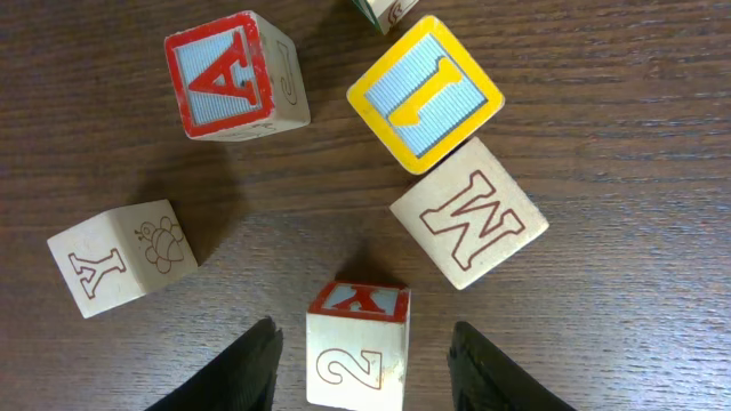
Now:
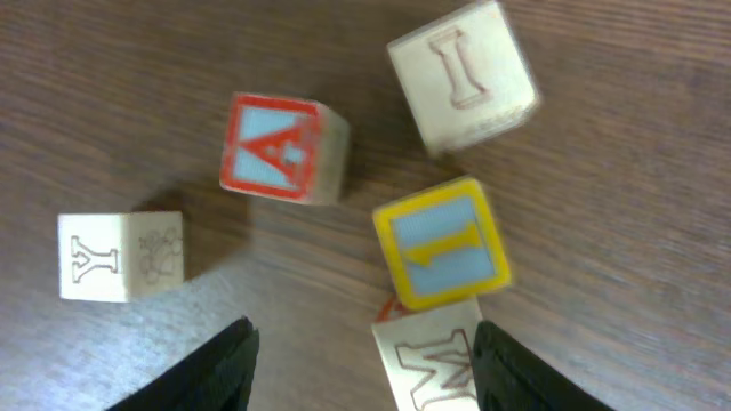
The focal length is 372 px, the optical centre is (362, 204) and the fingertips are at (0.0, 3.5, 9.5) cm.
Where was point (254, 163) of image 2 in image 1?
[210, 101]
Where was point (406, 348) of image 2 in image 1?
[430, 214]
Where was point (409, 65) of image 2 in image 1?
out of view
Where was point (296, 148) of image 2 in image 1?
[244, 66]
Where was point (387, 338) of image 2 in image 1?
[409, 212]
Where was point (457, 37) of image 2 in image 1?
out of view
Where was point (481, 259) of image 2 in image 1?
[467, 90]
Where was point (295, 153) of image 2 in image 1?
[245, 71]
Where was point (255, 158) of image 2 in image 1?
[209, 95]
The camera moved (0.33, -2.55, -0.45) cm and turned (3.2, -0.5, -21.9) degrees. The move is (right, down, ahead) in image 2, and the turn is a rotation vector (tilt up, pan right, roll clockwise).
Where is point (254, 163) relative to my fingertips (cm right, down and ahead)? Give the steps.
Same point in image 1: (210, 101)
Lens distortion: small
With the camera's turn undone = (210, 101) rotated by (-3.2, 0.5, 21.9) degrees = (261, 76)
Shift in y = 76 - 163 = -87 px
Pixels from centre = 76 - 204 = -128 px
Depth = (focal length * move down - pixels from centre * move ahead) / shift = (372 * (-2.55) - (-128) * (-0.45)) / (-87) = (-948.6 - 57.6) / (-87) = -1006.2 / (-87) = 11.6 cm
Right of the camera = (x - centre x) * depth / focal length = (254 - 362) * 11.6 / 372 = -3.4 cm
Down from the camera = (y - centre y) * depth / focal length = (163 - 204) * 11.6 / 372 = -1.3 cm
Offset = (right, down, depth) - fingertips = (-3.4, -1.3, 11.6) - (0.0, 3.5, 9.5) = (-3.4, -4.8, 2.1) cm
Between the fingers? no
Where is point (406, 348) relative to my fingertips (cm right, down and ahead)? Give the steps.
Same point in image 1: (430, 214)
Lens distortion: small
With the camera's turn undone = (430, 214) rotated by (-3.2, 0.5, 21.9) degrees = (421, 260)
Shift in y = 260 - 348 = -88 px
Pixels from centre = 260 - 204 = 56 px
Depth = (focal length * move down - pixels from centre * move ahead) / shift = (372 * (-2.55) - 56 * (-0.45)) / (-88) = (-948.6 - (-25.2)) / (-88) = -923.4 / (-88) = 10.5 cm
Right of the camera = (x - centre x) * depth / focal length = (406 - 362) * 10.5 / 372 = 1.2 cm
Down from the camera = (y - centre y) * depth / focal length = (348 - 204) * 10.5 / 372 = 4.1 cm
Offset = (right, down, depth) - fingertips = (1.2, 4.1, 10.5) - (0.0, 3.5, 9.5) = (1.2, 0.6, 1.0) cm
Between the fingers? maybe
